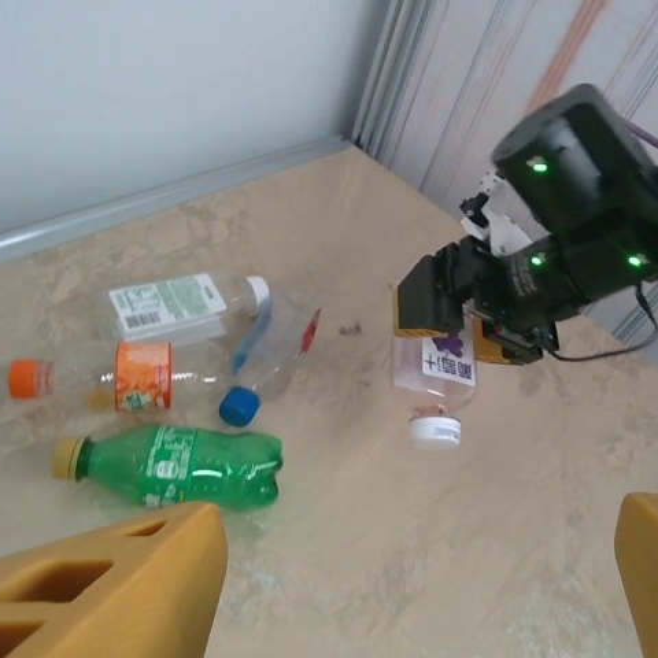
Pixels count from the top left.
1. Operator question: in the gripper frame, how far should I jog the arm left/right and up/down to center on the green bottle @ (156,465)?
18.4 centimeters to the left, 18.4 centimeters down
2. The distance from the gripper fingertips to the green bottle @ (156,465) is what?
34.4 centimeters
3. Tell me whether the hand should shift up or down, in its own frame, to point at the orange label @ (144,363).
down
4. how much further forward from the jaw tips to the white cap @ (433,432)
25.9 centimeters
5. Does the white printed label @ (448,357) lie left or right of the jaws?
right
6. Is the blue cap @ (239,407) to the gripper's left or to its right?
left
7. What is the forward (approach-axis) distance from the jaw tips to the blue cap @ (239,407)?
30.6 centimeters
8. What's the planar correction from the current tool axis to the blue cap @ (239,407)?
14.9 centimeters to the left, 19.0 centimeters down
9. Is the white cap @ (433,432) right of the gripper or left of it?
right
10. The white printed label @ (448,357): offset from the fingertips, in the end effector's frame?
2.7 centimeters to the right, 13.7 centimeters down, 30.1 centimeters forward
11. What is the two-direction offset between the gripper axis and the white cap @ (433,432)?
1.4 centimeters to the right, 17.8 centimeters down
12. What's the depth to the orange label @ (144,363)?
42.7 centimeters
